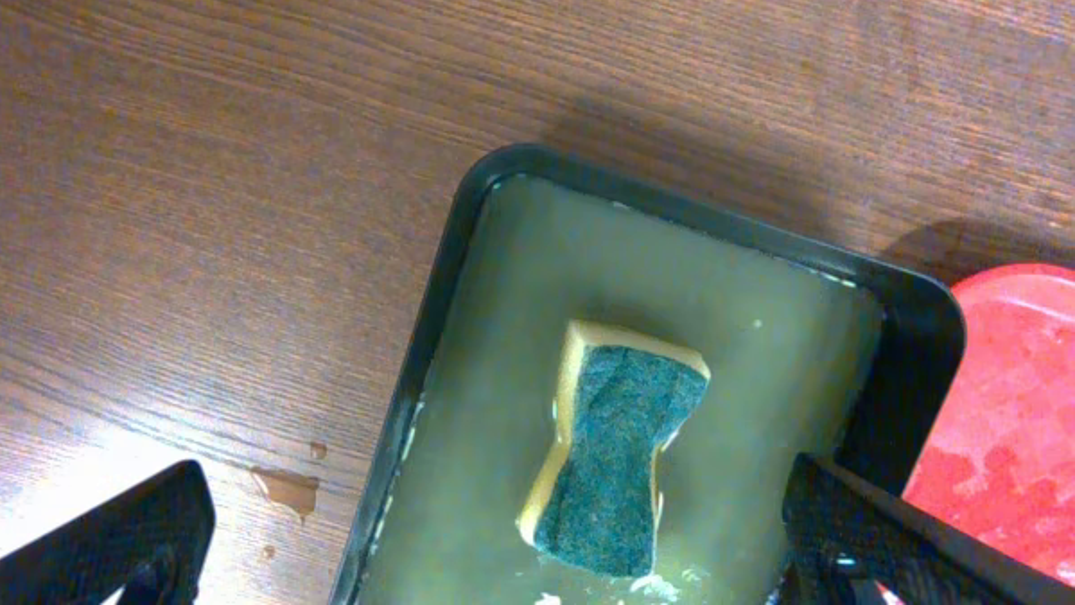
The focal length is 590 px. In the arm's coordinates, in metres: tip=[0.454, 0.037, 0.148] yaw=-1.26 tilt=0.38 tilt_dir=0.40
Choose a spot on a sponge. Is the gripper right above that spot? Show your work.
Sponge: at (634, 379)
Going straight down, the gripper lands at: (512, 336)
Error right in the image ≈ 0.046 m
Error up in the image ≈ -0.012 m
Image right, in the arm's axes = (cos(yaw), sin(yaw)) = (cos(-1.26), sin(-1.26)) = (0.306, -0.952)
Image up, in the arm's axes = (-sin(yaw), cos(yaw)) = (0.952, 0.306)
Move = error right × image right + error up × image up = 0.046 × (0.306, -0.952) + (-0.012) × (0.952, 0.306) = (0.003, -0.047) m
Target = tip + move = (0.454, 0.037) + (0.003, -0.047) = (0.457, -0.010) m
Distance to move = √(0.003² + (-0.047)²) = 0.047 m
Lined up (within 0.02 m)? 0.047 ≥ 0.02, so no
